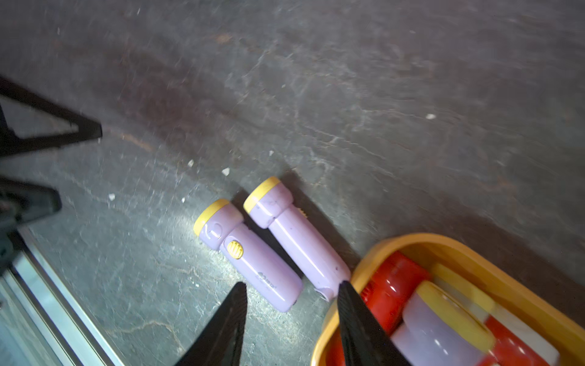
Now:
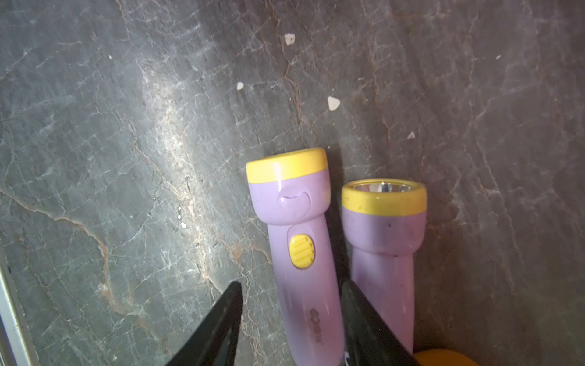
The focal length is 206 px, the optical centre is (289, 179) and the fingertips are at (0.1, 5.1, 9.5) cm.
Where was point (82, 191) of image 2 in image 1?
[146, 304]
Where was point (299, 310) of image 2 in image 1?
[253, 278]
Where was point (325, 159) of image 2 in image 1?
[221, 202]
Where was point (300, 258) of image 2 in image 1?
[235, 253]
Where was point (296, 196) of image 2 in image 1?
[214, 227]
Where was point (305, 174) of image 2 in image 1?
[211, 215]
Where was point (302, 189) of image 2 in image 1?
[213, 223]
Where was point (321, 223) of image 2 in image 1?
[241, 229]
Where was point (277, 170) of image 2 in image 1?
[203, 222]
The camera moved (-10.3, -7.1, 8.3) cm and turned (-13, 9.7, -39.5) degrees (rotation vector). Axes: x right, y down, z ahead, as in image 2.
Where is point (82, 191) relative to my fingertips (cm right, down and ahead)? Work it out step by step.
Same point in image 1: (146, 304)
Lens distortion: small, but non-square pixels can throw off triangulation
Estimated depth ≈ 13.5 cm
Right of the camera = (x − centre x) × depth ÷ focal length = (82 − 289) × 13.5 ÷ 206 = -13.6 cm
Down from the camera = (y − centre y) × depth ÷ focal length = (191 − 179) × 13.5 ÷ 206 = 0.8 cm
Offset = (right, down, depth) − fingertips = (-13.6, 0.8, 13.5) − (0.1, 5.1, 9.5) = (-13.7, -4.3, 4.0) cm
Between the fingers? no
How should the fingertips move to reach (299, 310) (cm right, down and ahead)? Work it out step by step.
Same point in image 1: (253, 278)
Lens distortion: small
Without the rotation = (253, 278) rotated by (13, -9.7, 39.5) degrees = (181, 177)
Shift in y = 177 − 310 = -133 px
Pixels from centre = 177 − 179 = -2 px
Depth = (focal length × move down − pixels from centre × move ahead) ÷ shift = (206 × (-7.1) − (-2) × 8.3) ÷ (-133) = (-1462.6 − (-16.6)) ÷ (-133) = -1446 ÷ (-133) = 10.9 cm
Right of the camera ≈ 0.6 cm
Down from the camera ≈ 6.5 cm
Offset = (right, down, depth) − fingertips = (0.6, 6.5, 10.9) − (0.1, 5.1, 9.5) = (0.5, 1.4, 1.4) cm
Between the fingers? maybe
